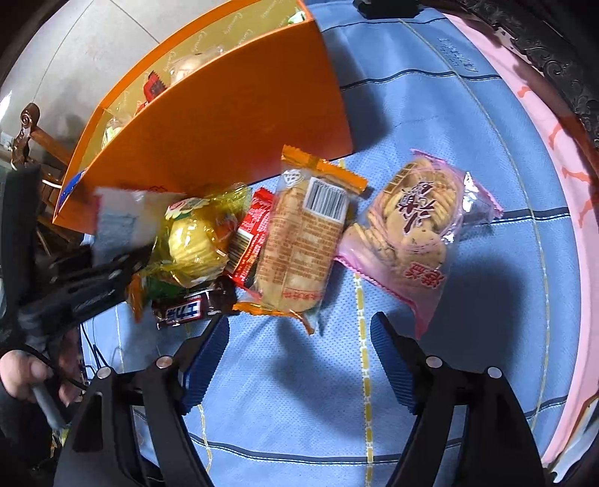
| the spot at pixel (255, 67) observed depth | 8.0 cm |
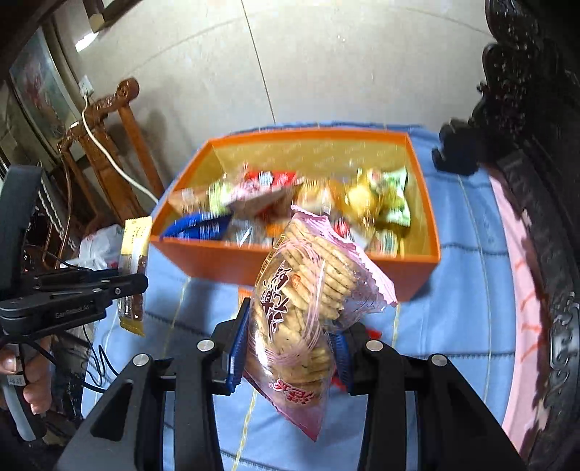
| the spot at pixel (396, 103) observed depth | 35.1 cm |
